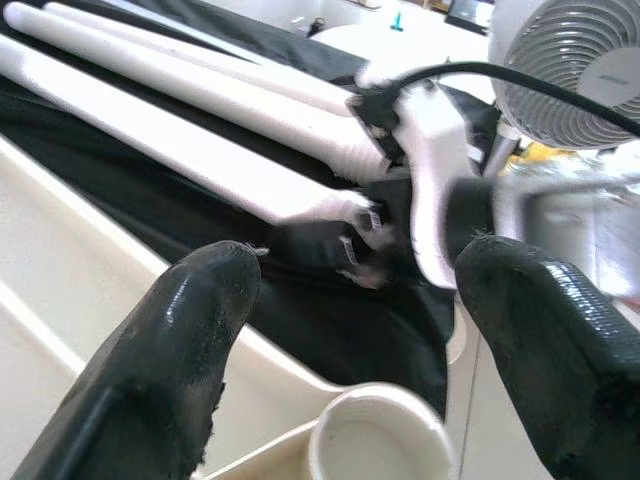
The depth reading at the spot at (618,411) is 5.6 centimeters.
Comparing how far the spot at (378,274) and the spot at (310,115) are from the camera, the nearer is the spot at (378,274).
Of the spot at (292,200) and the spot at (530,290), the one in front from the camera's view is the spot at (530,290).
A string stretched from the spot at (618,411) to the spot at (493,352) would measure 2.9 centimeters.
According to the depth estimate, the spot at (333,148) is 28.5 centimeters from the camera.
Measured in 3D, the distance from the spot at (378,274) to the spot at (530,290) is 14.4 centimeters.
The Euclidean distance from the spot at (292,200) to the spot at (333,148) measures 6.7 centimeters.
